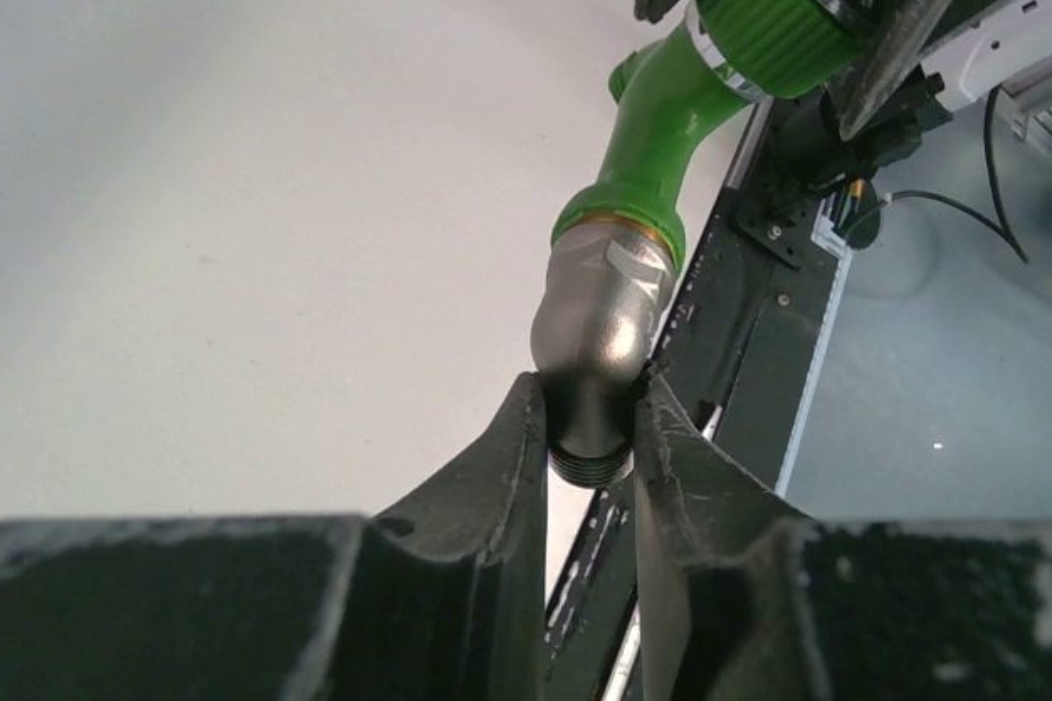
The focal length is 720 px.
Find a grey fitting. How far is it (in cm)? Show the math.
Position in the image: (612, 268)
Edge pixels: (559, 471), (624, 224)
Apparent size = √((624 − 559)² + (471 − 224)²) = 255 px
Actual size ≈ 4.8 cm
Depth = focal length × actual size / apparent size = 720 × 4.8 / 255 = 13.6 cm
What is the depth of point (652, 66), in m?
0.17
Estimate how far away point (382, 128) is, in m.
0.45
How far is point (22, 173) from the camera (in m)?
0.35
